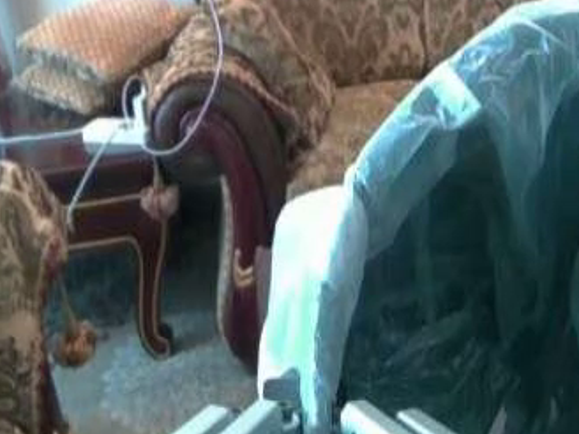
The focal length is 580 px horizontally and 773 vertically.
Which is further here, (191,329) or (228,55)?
(191,329)

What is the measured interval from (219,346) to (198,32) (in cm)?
65.9

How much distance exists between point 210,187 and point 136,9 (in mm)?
636

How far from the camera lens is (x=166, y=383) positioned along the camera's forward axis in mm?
1558

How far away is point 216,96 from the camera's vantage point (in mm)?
1366

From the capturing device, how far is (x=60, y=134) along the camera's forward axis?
160.1cm

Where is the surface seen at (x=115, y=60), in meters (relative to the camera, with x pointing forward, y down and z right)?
(1.651, -0.342, -0.505)

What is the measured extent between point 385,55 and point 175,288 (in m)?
0.890

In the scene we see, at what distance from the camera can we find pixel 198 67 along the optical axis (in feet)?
4.507

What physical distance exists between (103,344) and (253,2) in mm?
861

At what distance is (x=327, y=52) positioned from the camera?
6.213 ft

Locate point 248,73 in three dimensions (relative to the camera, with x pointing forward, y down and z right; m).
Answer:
(1.435, -0.272, -0.103)

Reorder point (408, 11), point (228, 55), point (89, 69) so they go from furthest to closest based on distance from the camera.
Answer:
1. point (408, 11)
2. point (89, 69)
3. point (228, 55)

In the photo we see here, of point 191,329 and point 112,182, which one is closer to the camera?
point 112,182

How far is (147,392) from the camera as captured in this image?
1.535 metres

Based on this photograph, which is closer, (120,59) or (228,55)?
(228,55)

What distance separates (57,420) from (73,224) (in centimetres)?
54.6

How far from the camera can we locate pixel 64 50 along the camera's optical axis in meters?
1.702

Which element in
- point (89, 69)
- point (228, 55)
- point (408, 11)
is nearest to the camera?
point (228, 55)

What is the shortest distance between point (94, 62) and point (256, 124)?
1.849 ft

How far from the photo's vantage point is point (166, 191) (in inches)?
56.91

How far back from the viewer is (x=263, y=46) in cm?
149.8

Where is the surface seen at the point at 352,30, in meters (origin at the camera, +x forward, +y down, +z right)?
(1.890, -0.462, 0.208)
